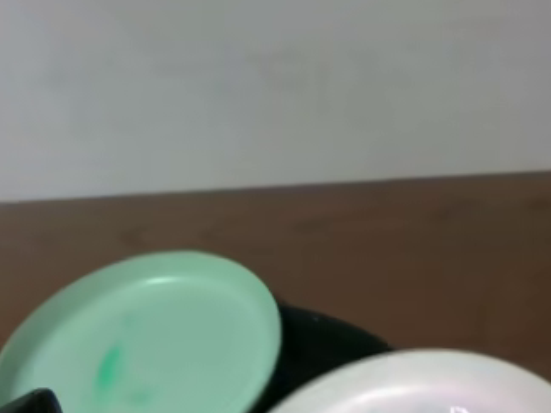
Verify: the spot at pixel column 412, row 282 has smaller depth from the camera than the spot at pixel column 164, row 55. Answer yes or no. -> Yes
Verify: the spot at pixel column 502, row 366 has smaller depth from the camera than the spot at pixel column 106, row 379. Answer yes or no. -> Yes
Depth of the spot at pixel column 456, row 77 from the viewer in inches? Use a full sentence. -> The depth of the spot at pixel column 456, row 77 is 20.9 inches.
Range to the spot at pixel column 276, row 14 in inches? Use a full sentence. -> Seen from the camera, the spot at pixel column 276, row 14 lies at a depth of 21.8 inches.
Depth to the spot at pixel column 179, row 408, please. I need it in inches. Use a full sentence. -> The z-distance from the camera to the spot at pixel column 179, row 408 is 12.8 inches.
